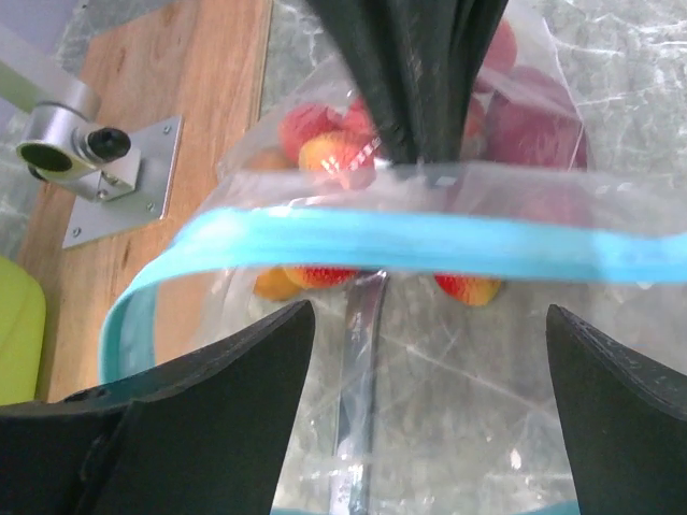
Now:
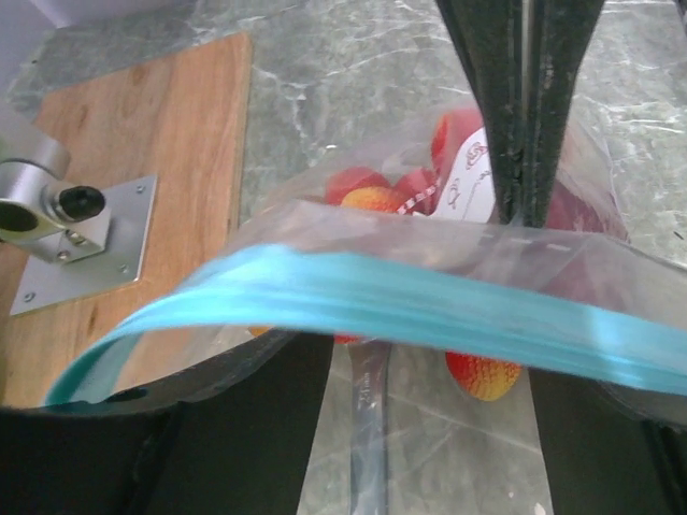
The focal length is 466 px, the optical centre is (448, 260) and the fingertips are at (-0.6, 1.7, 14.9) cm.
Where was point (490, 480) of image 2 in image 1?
[470, 423]
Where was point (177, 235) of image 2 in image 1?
[198, 175]
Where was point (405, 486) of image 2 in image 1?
[388, 420]
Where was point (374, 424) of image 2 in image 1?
[364, 361]
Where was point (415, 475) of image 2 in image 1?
[398, 410]
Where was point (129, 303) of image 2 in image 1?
[156, 240]
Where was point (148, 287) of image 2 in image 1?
[172, 225]
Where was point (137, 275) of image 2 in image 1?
[162, 214]
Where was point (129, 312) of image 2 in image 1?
[156, 250]
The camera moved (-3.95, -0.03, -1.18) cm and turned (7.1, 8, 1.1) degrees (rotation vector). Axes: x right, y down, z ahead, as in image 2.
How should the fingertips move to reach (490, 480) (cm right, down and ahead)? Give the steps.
In image 1: (470, 423)
Lens distortion: small
With the camera's turn undone = (470, 423) rotated by (-7.1, -8, -1.1) degrees = (408, 492)
Shift in x = 408 - 490 = -82 px
Pixels from centre = 408 - 448 = -40 px
Depth = (focal length · move right - pixels from centre · move ahead) / shift = (466 · (-3.95) - (-40) · (-1.18)) / (-82) = (-1840.7 - 47.2) / (-82) = -1887.9 / (-82) = 23.0 cm
Right of the camera = (x - centre x) · depth / focal length = (490 - 448) · 23.0 / 466 = 2.1 cm
Down from the camera = (y - centre y) · depth / focal length = (480 - 260) · 23.0 / 466 = 10.9 cm
From the fingertips = (right, down, depth) - fingertips = (2.1, 10.9, 23.0) - (-0.6, 1.7, 14.9) = (2.7, 9.2, 8.1) cm
If I closed now, would that point be between the fingertips? no
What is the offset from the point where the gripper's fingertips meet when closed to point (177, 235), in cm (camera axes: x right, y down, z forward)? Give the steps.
In image 1: (198, 175)
Lens distortion: small
With the camera's turn undone = (198, 175) rotated by (-7.1, -8, -1.1) degrees = (110, 235)
Shift in x = 110 - 177 = -67 px
Pixels from centre = 110 - 448 = -338 px
Depth = (focal length · move right - pixels from centre · move ahead) / shift = (466 · (-3.95) - (-338) · (-1.18)) / (-67) = (-1840.7 - 398.84) / (-67) = -2239.54 / (-67) = 33.4 cm
Right of the camera ≈ -19.6 cm
Down from the camera ≈ -1.8 cm
From the fingertips = (right, down, depth) - fingertips = (-19.6, -1.8, 33.4) - (-0.6, 1.7, 14.9) = (-19.0, -3.5, 18.5) cm
If I closed now, would that point be between the fingertips? no
